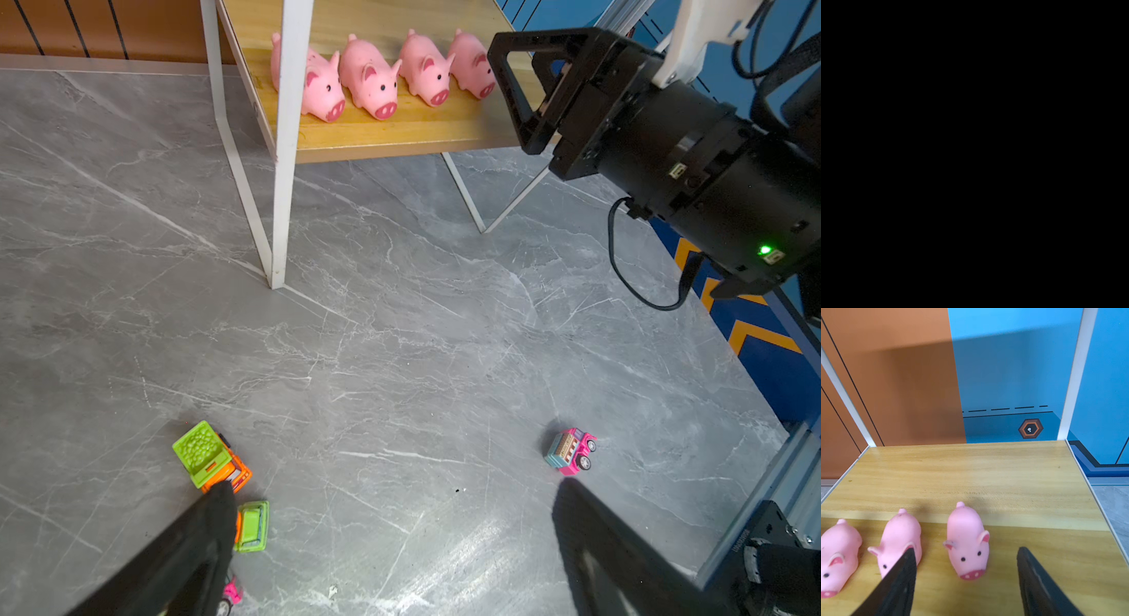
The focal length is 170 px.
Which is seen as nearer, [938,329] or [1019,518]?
[1019,518]

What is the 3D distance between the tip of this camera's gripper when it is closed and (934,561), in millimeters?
56

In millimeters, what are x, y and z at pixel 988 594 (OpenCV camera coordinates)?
(9, 84, 121)

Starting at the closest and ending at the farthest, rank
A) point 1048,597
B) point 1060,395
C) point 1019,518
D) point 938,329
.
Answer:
point 1048,597 < point 1019,518 < point 938,329 < point 1060,395

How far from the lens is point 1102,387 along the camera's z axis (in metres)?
0.299

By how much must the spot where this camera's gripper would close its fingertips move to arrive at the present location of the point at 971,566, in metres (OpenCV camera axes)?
(0.003, 0.017, 0.021)

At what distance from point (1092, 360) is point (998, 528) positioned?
0.938 ft

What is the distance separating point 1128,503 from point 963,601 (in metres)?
0.370

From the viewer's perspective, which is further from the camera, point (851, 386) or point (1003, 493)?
point (851, 386)

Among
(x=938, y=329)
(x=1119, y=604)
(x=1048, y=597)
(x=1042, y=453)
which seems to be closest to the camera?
(x=1048, y=597)

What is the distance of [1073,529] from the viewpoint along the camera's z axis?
0.486 feet

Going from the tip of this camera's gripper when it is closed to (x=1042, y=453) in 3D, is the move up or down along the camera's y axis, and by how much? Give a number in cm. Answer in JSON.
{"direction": "up", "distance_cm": 5.8}

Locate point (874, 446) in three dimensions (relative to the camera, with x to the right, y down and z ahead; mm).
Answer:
(-161, -24, 269)

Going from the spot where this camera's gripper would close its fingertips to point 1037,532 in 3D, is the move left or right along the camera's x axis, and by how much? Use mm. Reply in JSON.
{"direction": "right", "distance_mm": 57}

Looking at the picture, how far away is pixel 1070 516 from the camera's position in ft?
0.514

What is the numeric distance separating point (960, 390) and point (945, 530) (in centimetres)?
24.1

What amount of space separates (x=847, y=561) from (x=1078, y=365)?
263 mm

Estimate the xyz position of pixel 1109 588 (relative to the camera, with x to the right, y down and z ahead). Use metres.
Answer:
(0.086, 0.076, 0.119)

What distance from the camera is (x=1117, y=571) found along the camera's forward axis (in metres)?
0.125

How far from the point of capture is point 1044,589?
6.7cm

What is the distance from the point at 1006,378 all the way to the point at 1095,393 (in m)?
0.156

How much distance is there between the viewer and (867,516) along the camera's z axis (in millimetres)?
173

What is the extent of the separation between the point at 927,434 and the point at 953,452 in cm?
16.8

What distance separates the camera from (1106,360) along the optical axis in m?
0.274

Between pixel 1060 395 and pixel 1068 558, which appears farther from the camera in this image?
pixel 1060 395

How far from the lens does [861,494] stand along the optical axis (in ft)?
0.644

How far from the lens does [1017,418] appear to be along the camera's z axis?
0.344 meters
